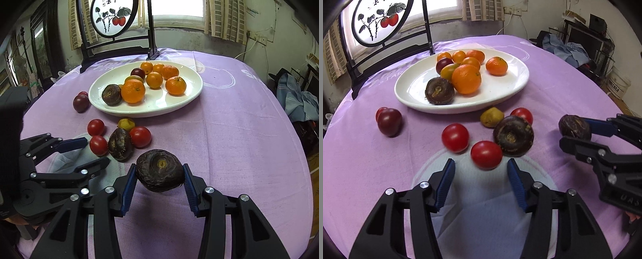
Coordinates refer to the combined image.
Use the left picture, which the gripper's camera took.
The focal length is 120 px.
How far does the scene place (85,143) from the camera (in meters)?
0.177

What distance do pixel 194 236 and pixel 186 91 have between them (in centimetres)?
25.4

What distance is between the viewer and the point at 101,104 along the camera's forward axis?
0.222 m

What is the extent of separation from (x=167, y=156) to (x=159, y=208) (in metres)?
0.062

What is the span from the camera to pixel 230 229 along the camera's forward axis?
0.093 meters

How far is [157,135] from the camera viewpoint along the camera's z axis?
0.615 feet

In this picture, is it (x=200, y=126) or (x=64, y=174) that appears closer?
(x=64, y=174)

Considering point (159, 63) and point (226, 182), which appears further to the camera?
point (159, 63)

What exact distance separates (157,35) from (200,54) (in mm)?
664

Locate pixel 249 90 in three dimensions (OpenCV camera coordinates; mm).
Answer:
(253, -130, 262)

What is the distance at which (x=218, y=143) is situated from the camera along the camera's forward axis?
170mm

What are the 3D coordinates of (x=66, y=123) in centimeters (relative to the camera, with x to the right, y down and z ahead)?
(-21.6, -2.9, 22.0)

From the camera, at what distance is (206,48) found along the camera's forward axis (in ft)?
2.645

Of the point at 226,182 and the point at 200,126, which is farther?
the point at 200,126

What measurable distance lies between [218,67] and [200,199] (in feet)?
1.411

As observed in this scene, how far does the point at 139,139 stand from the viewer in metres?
0.159

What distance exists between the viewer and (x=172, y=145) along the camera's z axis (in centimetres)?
17.5

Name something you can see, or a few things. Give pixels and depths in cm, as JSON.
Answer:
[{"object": "dark wrinkled fruit", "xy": [159, 173], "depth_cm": 10.5}]
